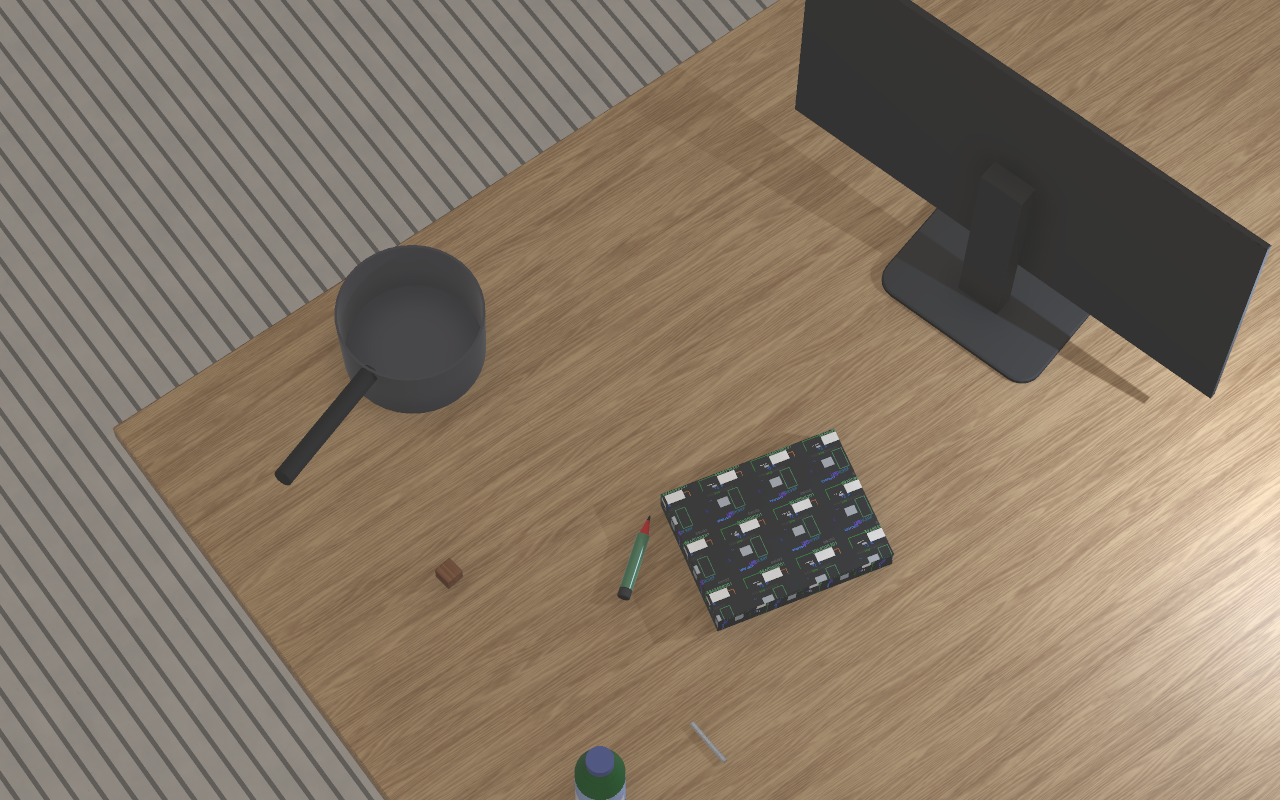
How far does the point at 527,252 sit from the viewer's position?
3960mm

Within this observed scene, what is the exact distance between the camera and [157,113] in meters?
4.945

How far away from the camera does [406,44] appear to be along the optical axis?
196.70 inches

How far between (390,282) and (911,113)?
2.094 feet

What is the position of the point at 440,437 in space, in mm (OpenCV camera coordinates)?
(-227, 43, 3861)

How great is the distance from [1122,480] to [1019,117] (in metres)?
0.488

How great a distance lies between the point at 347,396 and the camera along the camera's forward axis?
376.9 cm

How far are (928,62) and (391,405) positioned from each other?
732 millimetres

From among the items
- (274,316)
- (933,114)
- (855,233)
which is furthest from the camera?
(274,316)

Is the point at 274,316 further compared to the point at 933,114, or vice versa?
the point at 274,316

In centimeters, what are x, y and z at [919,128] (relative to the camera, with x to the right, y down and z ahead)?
(30.9, -30.0, 376.0)

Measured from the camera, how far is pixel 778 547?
148.53 inches

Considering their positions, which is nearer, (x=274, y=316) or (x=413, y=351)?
(x=413, y=351)

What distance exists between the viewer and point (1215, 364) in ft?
12.177

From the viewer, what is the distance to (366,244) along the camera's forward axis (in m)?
4.858

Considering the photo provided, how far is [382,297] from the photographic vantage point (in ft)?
12.893

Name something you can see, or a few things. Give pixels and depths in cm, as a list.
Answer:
- bottle [600,775]: 356.2 cm
- pot [402,339]: 390.7 cm

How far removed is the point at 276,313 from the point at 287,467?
1.127m
